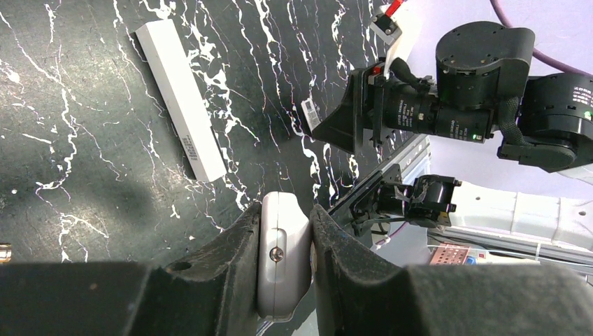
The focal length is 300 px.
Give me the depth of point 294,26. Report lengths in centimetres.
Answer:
41.7 cm.
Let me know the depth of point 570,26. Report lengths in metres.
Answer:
0.529 m.
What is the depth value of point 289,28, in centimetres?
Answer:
41.0 cm.
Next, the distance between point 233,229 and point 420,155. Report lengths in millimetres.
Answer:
755 mm.
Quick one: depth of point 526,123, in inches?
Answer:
10.9 in.
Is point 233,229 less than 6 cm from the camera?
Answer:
Nope.
